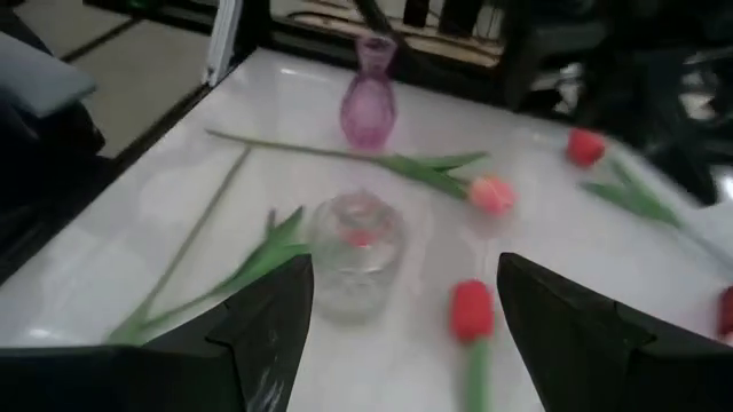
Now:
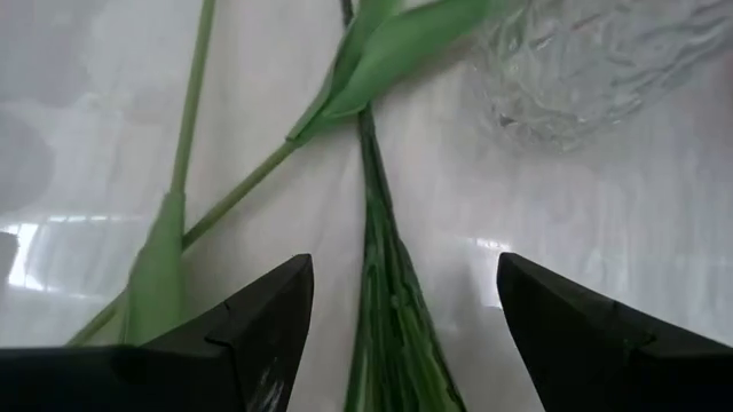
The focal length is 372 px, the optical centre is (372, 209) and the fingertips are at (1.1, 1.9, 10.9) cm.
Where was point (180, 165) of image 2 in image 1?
[160, 283]
